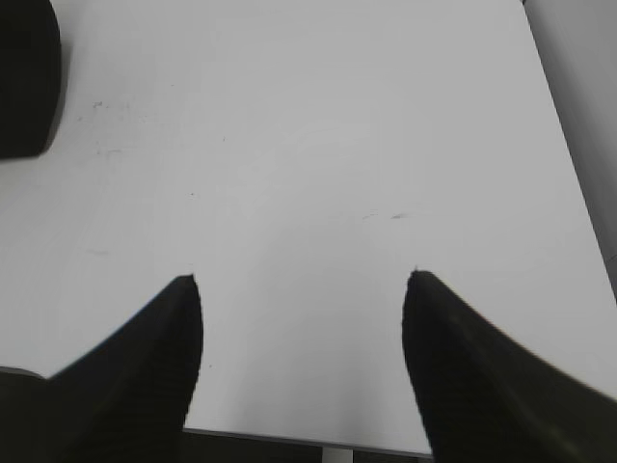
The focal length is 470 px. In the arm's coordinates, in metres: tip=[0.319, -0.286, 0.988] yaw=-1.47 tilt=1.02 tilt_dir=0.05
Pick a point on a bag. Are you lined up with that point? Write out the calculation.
Bag: pixel (24, 78)
Spot straight below the gripper: (269, 441)
Offset right in the picture ~ -0.190 m
Offset up in the picture ~ 0.235 m
Picture right, in the arm's axes = (cos(yaw), sin(yaw)) = (cos(-1.47), sin(-1.47)) = (0.101, -0.995)
Picture up, in the arm's axes = (-sin(yaw), cos(yaw)) = (0.995, 0.101)
Move = offset right * picture right + offset up * picture up = -0.190 * (0.101, -0.995) + 0.235 * (0.995, 0.101) = (0.215, 0.213) m
New position = tip + move = (0.319, -0.286) + (0.215, 0.213) = (0.534, -0.073) m
Length of the move = sqrt(0.215**2 + 0.213**2) = 0.303 m
Lined up (within 0.02 m)? 0.303 >= 0.02, so no
